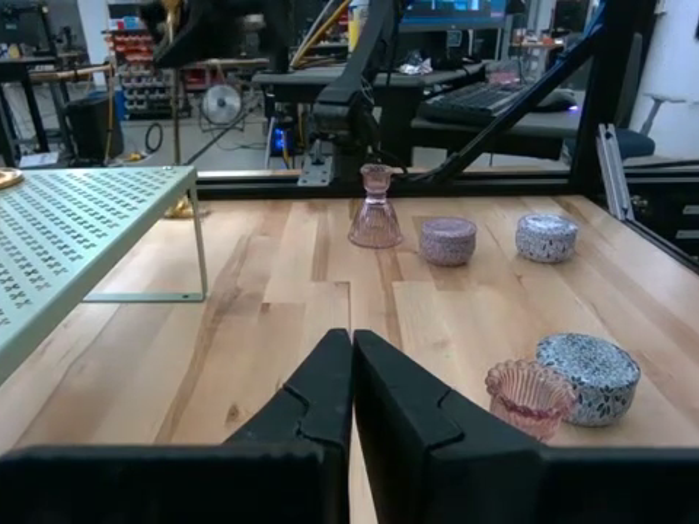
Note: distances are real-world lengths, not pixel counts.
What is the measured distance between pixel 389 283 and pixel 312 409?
14.58 inches

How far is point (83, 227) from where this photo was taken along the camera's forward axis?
0.935ft

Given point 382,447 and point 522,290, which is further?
point 522,290

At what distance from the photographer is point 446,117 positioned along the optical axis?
0.91 m

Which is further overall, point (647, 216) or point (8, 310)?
point (647, 216)

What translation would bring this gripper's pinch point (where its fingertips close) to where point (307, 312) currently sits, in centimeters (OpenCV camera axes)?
(-3.5, 2.1, 27.2)

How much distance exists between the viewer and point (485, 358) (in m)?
0.35

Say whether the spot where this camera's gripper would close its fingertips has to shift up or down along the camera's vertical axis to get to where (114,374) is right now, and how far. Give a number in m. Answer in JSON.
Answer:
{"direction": "down", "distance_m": 0.058}

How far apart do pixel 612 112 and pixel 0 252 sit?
0.75 metres

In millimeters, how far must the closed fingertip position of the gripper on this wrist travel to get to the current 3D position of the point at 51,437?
255

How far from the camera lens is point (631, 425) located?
306 millimetres

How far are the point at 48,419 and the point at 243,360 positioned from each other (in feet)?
0.41

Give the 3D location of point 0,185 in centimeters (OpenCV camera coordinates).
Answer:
(-29.0, -6.4, 36.6)

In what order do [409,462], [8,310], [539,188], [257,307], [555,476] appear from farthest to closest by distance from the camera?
[539,188] → [257,307] → [8,310] → [409,462] → [555,476]

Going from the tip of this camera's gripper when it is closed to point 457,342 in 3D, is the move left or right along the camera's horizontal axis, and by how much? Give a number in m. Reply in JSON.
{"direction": "right", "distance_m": 0.082}

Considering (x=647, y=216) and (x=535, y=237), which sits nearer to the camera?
(x=535, y=237)

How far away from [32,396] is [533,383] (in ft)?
1.01

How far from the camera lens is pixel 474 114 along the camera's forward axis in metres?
0.88

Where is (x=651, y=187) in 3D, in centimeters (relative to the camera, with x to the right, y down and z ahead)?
(45.2, -11.3, 74.7)

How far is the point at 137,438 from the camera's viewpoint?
0.26 meters

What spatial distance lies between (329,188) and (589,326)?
1.257 feet

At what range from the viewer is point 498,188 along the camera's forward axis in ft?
2.35

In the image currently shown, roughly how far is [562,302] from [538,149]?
21.70 inches

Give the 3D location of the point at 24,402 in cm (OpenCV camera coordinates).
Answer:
(-21.3, 9.2, 28.8)

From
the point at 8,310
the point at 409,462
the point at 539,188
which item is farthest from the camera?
the point at 539,188

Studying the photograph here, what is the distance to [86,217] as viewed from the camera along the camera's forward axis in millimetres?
300

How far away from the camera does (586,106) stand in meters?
0.70
